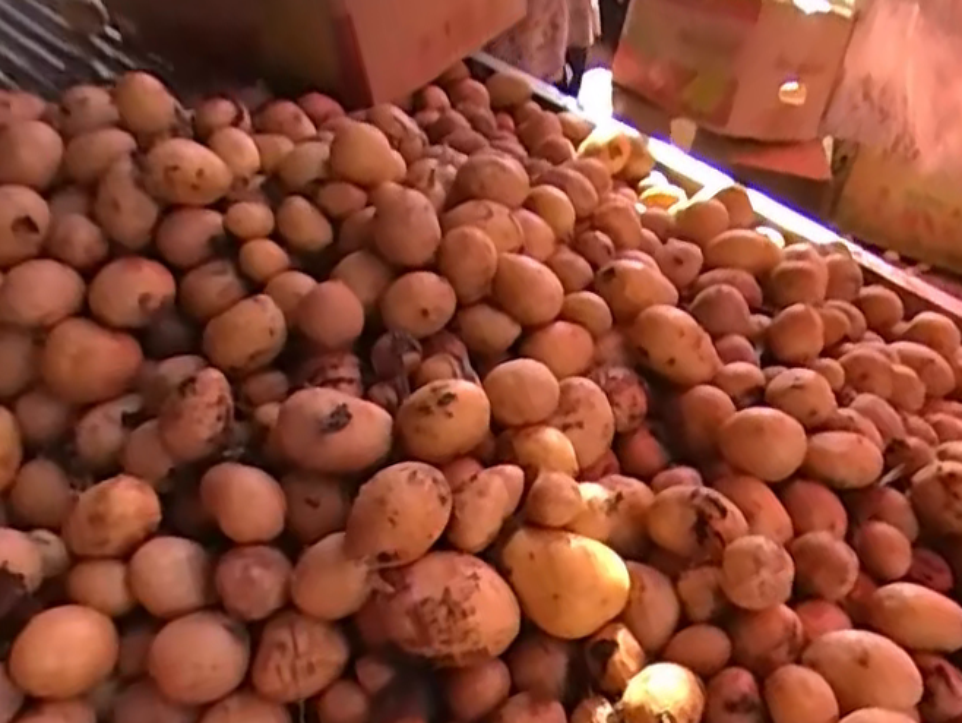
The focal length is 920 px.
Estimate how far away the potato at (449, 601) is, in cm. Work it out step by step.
Opposite edges: (379, 607), (520, 607)
Actual size ≈ 6.8 cm
Size in pixels = 520 − 379 = 141 px
Distance from the camera = focal length × actual size / size in pixels = 920 × 6.8 / 141 = 44.4 cm
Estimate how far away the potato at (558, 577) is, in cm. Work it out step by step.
Opposite edges: (508, 581), (631, 581)
Actual size ≈ 6.1 cm
Size in pixels = 631 − 508 = 123 px
Distance from the camera = focal length × actual size / size in pixels = 920 × 6.1 / 123 = 45.6 cm
